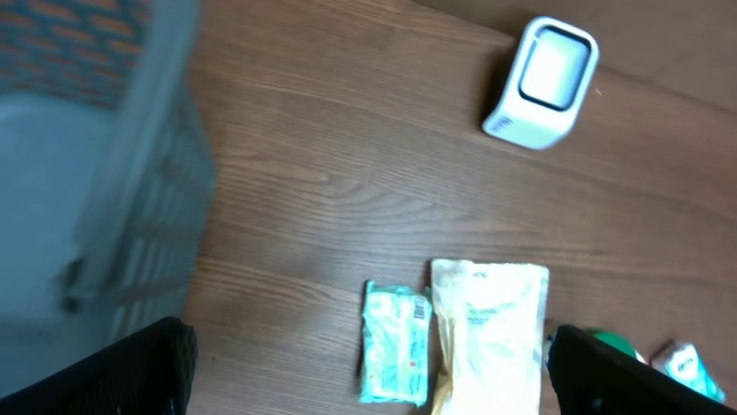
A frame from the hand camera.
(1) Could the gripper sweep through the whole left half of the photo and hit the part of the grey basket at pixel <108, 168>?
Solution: yes
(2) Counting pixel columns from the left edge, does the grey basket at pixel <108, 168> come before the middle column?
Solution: yes
